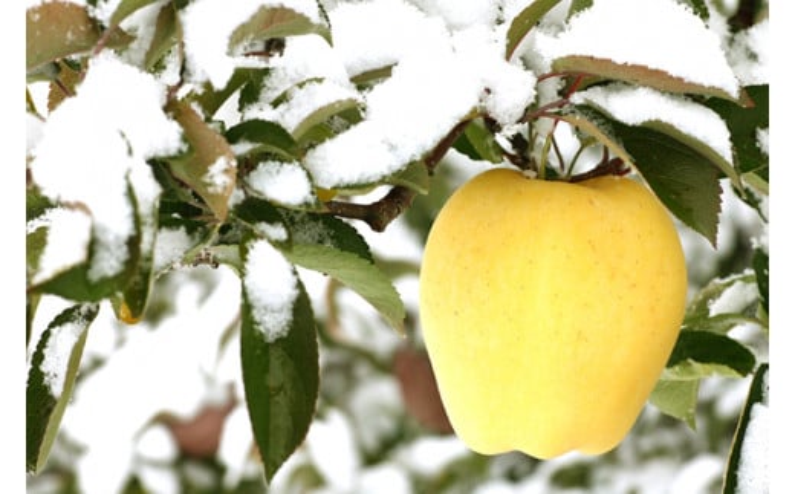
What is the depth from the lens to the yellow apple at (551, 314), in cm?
104.4
